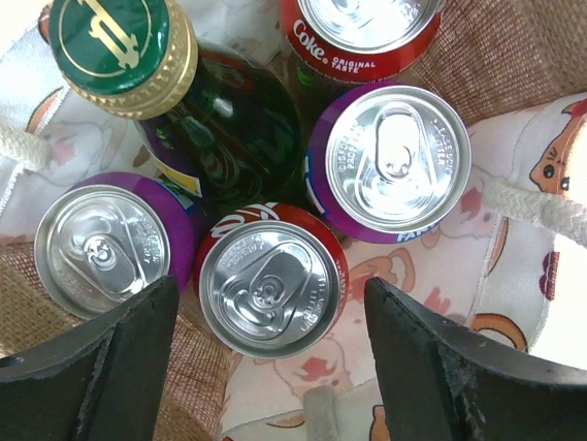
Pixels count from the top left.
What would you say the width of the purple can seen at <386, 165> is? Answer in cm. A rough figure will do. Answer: That'd be about 6 centimetres.
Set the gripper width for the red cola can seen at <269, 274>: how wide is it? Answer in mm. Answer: Probably around 58 millimetres.
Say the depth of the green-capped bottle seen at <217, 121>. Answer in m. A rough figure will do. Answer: It's about 0.14 metres away.
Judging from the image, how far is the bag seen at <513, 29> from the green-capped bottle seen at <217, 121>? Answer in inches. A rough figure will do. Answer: Around 4 inches, point to point.
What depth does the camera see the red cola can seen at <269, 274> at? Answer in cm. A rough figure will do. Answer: 15 centimetres or so.
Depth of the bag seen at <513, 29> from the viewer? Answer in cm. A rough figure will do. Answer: The depth is 14 centimetres.
